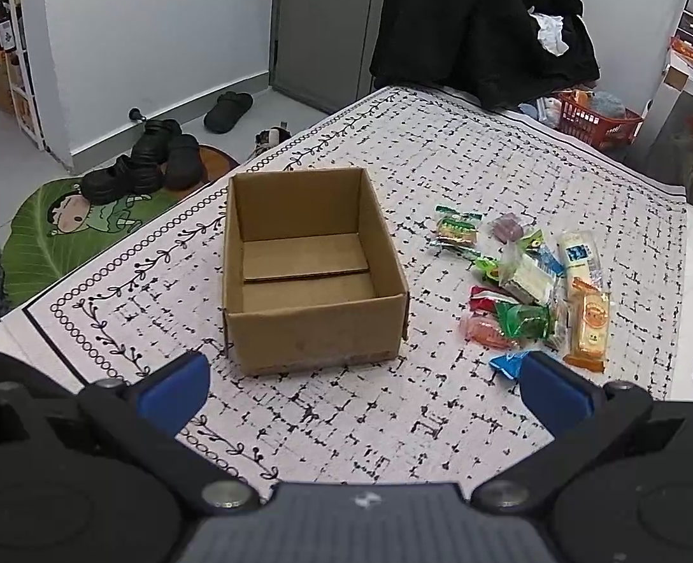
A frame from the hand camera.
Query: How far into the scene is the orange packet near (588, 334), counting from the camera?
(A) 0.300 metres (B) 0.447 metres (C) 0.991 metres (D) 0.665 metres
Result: (B) 0.447 metres
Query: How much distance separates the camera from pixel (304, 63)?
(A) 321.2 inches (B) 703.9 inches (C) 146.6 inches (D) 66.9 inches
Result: (D) 66.9 inches
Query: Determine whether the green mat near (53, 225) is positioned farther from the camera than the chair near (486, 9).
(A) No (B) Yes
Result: (B) Yes
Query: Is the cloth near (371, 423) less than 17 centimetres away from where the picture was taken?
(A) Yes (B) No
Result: (B) No
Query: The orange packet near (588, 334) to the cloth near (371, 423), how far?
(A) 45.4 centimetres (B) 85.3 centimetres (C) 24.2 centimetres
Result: (C) 24.2 centimetres
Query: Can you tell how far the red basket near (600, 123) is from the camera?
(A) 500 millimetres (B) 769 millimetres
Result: (B) 769 millimetres
